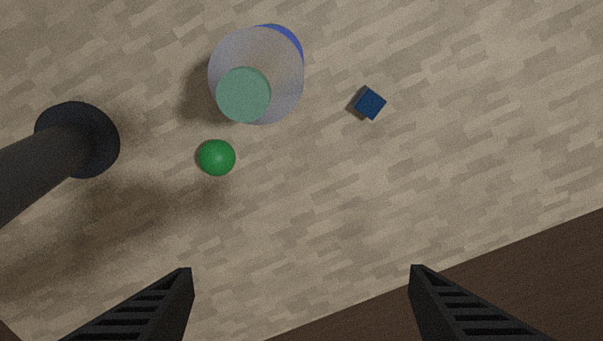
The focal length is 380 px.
how far is point [582, 157] from the ball located at [216, 158] in real life
Reply in plain English.
A string stretched from the ball located at [216, 158] to point [582, 157] would measure 43.4 cm.
What's the straight distance from the cube located at [368, 102] over to the bottle located at [249, 84]? Reply in plain English.
As the crow flies, the cube located at [368, 102] to the bottle located at [249, 84] is 22.5 cm.
whats closer to the camera the bottle located at [249, 84] or point [582, 157]
Reply in plain English.
Measured from the camera, the closer of the bottle located at [249, 84] and point [582, 157] is the bottle located at [249, 84].
